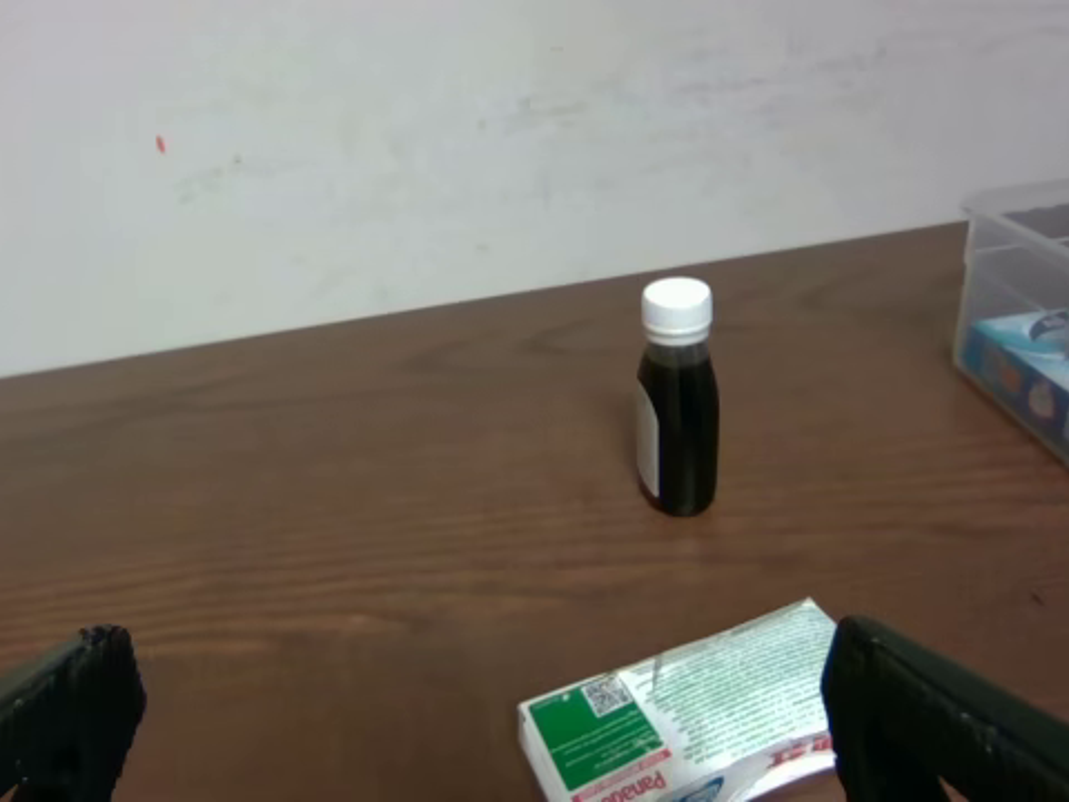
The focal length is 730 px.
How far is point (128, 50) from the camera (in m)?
0.505
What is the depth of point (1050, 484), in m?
0.339
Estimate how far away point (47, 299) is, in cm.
59.8
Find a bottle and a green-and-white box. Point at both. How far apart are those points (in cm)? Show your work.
Bottle: pixel (678, 402), depth ≈ 32.8 cm
Green-and-white box: pixel (693, 702), depth ≈ 23.7 cm
Gap across the image ≈ 10.1 cm
Depth gap = 32.8 − 23.7 = 9.1 cm
Straight-line distance = √(gap across the image² + depth gap²) = √(10.1² + 9.1²) = 13.6 cm
